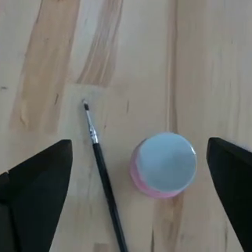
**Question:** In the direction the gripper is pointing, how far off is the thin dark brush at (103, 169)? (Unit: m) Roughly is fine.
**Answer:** 0.08 meters

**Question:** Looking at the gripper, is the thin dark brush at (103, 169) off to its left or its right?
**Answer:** left

